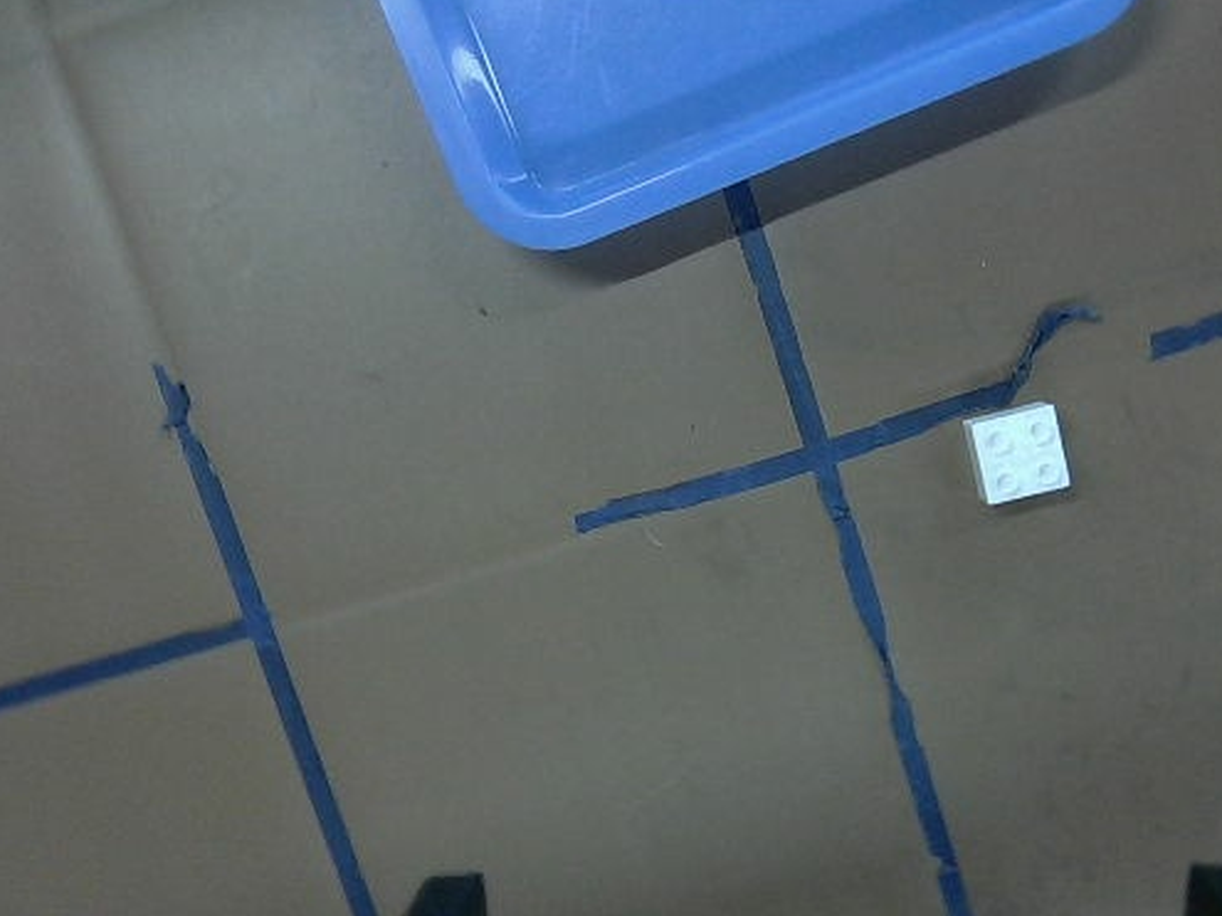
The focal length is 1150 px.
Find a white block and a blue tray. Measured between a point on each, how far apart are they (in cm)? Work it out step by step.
White block: at (1018, 448), depth ≈ 43.4 cm
Blue tray: at (623, 53), depth ≈ 44.1 cm
Gap across the image ≈ 21.3 cm
Depth gap = 44.1 - 43.4 = 0.7 cm
Straight-line distance = √(gap across the image² + depth gap²) = √(21.3² + 0.7²) = 21.3 cm
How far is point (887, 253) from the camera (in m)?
0.45
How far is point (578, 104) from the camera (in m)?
0.44
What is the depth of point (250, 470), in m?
0.47
